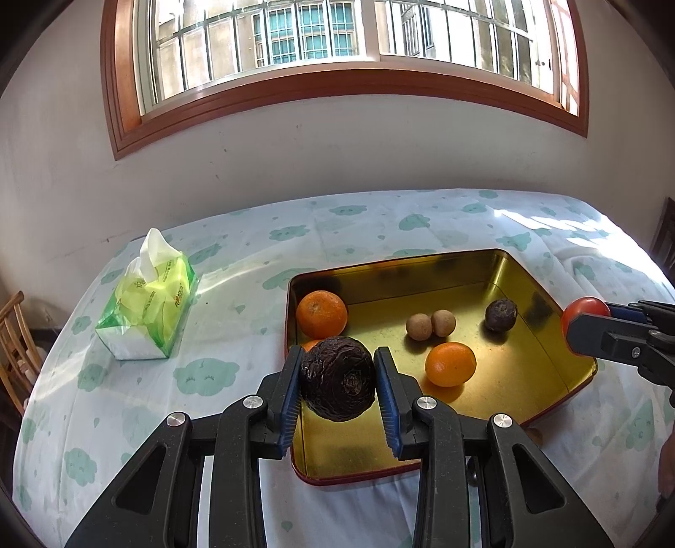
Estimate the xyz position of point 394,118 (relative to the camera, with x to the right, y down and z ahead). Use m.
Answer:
(0.134, -0.400, 0.520)

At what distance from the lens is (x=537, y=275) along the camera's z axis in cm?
27.9

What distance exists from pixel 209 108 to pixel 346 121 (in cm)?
33.8

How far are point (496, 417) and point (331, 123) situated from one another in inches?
24.78

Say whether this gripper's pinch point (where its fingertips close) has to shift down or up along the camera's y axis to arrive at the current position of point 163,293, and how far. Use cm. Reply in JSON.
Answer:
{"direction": "up", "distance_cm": 2.6}

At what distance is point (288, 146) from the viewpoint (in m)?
0.553

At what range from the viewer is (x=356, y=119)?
52.0cm

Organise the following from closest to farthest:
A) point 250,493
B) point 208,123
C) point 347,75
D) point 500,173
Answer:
point 250,493
point 347,75
point 208,123
point 500,173

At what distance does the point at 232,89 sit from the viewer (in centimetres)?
43.9

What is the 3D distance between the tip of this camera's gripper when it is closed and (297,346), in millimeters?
25

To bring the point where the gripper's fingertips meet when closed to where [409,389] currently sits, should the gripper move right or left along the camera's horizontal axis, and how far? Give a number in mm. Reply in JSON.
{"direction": "right", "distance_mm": 27}

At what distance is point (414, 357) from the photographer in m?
0.214

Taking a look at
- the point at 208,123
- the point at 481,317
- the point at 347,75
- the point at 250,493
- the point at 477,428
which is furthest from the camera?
the point at 208,123

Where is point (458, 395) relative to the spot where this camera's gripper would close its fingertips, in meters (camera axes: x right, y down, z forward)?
(0.097, 0.053, 0.049)

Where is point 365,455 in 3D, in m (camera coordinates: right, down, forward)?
(0.018, 0.117, 0.152)

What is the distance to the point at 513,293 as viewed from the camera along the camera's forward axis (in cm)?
23.9

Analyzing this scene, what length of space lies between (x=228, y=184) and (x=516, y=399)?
710mm

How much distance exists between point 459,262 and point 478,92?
21.99 inches

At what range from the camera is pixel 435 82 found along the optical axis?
0.448 metres

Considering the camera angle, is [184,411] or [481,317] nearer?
[184,411]

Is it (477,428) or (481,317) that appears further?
(481,317)

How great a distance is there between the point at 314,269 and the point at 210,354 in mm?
164

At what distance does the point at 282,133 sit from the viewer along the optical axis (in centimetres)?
53.2

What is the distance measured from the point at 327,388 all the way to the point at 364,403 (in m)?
0.019

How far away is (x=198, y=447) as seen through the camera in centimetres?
6.2

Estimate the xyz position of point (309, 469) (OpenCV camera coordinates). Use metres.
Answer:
(-0.020, 0.126, 0.145)

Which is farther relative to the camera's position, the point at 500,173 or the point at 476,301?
the point at 500,173
